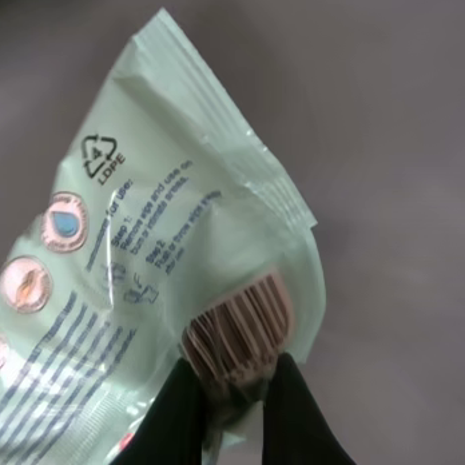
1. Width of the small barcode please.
0.016m.
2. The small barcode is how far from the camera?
0.089m.
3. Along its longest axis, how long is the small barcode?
0.023m.
